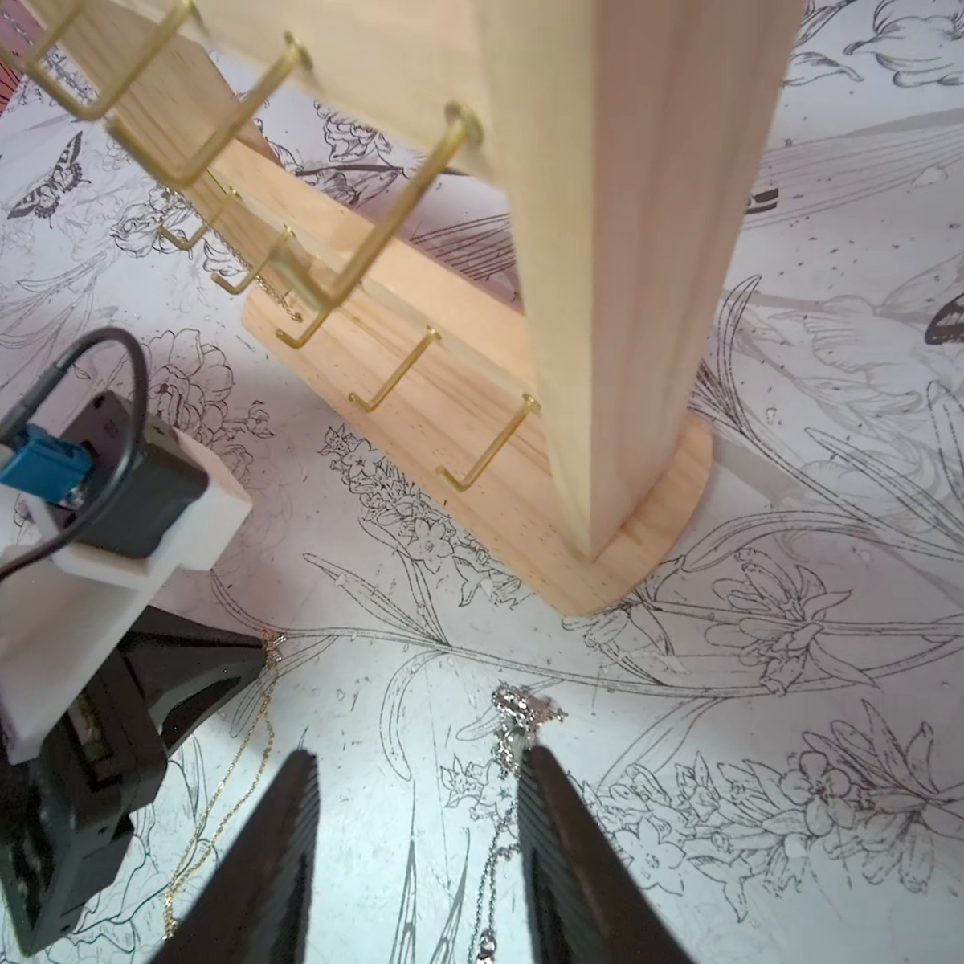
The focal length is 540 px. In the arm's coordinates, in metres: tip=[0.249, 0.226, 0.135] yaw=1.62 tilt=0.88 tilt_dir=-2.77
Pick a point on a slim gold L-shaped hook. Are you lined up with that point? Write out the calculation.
Slim gold L-shaped hook: at (271, 78)
Where the gripper would land if lowered straight down: (538, 733)
Error right in the image ≈ -0.013 m
Error up in the image ≈ 0.112 m
Image right, in the arm's axes = (cos(yaw), sin(yaw)) = (cos(1.62), sin(1.62)) = (-0.049, 0.999)
Image up, in the arm's axes = (-sin(yaw), cos(yaw)) = (-0.999, -0.049)
Move = error right × image right + error up × image up = -0.013 × (-0.049, 0.999) + 0.112 × (-0.999, -0.049) = (-0.111, -0.018) m
New position = tip + move = (0.249, 0.226) + (-0.111, -0.018) = (0.138, 0.208) m
Length of the move = √((-0.111)² + (-0.018)²) = 0.112 m
Lined up (within 0.02 m)? 0.112 ≥ 0.02, so no
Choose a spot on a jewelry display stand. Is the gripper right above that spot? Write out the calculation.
Jewelry display stand: at (602, 108)
Where the gripper would land if lowered straight down: (538, 733)
Error right in the image ≈ 0.041 m
Error up in the image ≈ 0.066 m
Image right, in the arm's axes = (cos(yaw), sin(yaw)) = (cos(1.62), sin(1.62)) = (-0.049, 0.999)
Image up, in the arm's axes = (-sin(yaw), cos(yaw)) = (-0.999, -0.049)
Move = error right × image right + error up × image up = 0.041 × (-0.049, 0.999) + 0.066 × (-0.999, -0.049) = (-0.068, 0.038) m
New position = tip + move = (0.249, 0.226) + (-0.068, 0.038) = (0.181, 0.264) m
Length of the move = √((-0.068)² + 0.038²) = 0.078 m
Lined up (within 0.02 m)? 0.078 ≥ 0.02, so no
